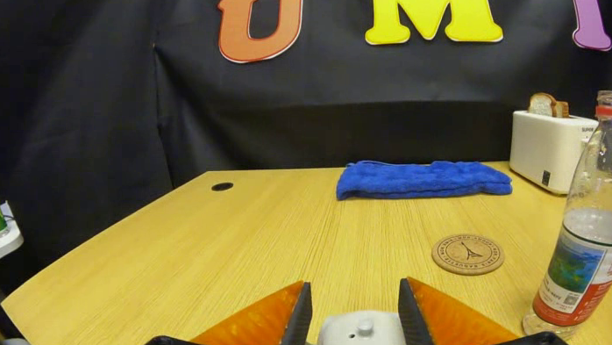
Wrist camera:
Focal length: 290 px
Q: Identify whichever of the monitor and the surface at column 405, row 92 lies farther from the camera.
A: This photo doesn't show any monitor.
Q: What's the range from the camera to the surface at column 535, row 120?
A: About 39.2 centimeters
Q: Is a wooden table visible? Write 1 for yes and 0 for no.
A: 1
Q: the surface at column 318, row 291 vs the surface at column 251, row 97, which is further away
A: The surface at column 251, row 97
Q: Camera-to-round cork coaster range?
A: About 26.6 centimeters
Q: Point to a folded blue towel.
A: column 421, row 180
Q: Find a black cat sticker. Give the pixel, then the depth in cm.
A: I don't see the black cat sticker anywhere in the frame.
